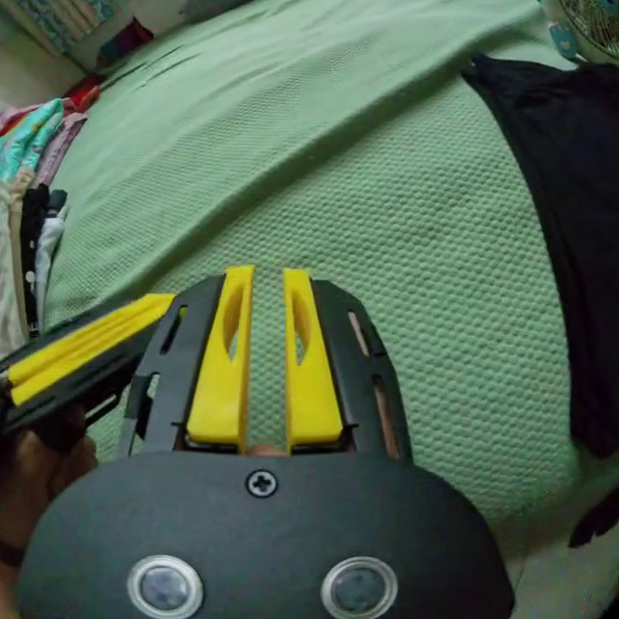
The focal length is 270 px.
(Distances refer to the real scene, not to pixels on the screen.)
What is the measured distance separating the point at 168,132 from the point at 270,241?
30.1cm

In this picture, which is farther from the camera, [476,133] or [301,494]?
[476,133]

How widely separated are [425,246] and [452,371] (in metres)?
0.091

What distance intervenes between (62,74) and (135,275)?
63.90 inches

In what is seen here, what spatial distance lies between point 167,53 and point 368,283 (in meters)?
1.042

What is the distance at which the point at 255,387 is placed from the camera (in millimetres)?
200

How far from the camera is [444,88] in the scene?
223 millimetres

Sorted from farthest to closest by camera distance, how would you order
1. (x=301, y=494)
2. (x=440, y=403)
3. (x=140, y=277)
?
(x=140, y=277)
(x=440, y=403)
(x=301, y=494)

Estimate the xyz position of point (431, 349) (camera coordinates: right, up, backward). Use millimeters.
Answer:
(84, -28, -177)

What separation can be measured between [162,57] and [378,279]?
104.7 centimetres

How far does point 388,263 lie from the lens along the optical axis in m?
0.199

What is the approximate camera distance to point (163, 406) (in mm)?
62

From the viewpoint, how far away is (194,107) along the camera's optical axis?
0.334m

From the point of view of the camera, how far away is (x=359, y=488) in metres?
0.050

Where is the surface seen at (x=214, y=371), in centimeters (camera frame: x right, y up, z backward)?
(-2.7, -1.8, -7.4)

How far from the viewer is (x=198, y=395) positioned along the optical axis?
6.7 centimetres

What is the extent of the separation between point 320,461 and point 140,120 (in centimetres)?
63.5

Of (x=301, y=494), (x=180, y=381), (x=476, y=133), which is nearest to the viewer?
(x=301, y=494)

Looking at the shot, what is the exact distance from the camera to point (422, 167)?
210mm

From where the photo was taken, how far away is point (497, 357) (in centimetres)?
16.3

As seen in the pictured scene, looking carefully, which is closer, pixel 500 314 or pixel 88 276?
pixel 500 314

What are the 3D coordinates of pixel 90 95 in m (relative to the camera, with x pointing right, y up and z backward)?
(-0.828, 0.826, -0.603)

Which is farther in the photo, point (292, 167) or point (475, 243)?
point (292, 167)
